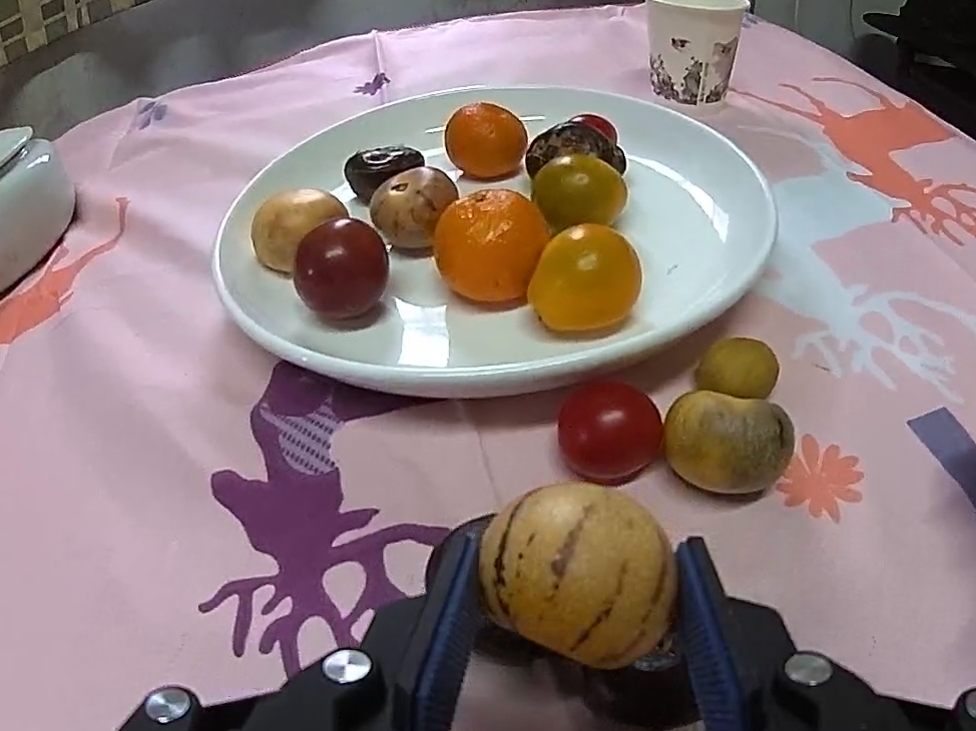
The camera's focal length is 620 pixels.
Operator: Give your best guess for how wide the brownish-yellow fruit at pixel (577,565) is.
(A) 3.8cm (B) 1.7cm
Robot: (A)
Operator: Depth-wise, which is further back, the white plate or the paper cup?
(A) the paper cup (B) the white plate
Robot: (A)
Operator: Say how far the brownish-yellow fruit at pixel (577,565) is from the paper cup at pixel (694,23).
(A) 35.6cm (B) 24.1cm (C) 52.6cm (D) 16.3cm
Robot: (A)
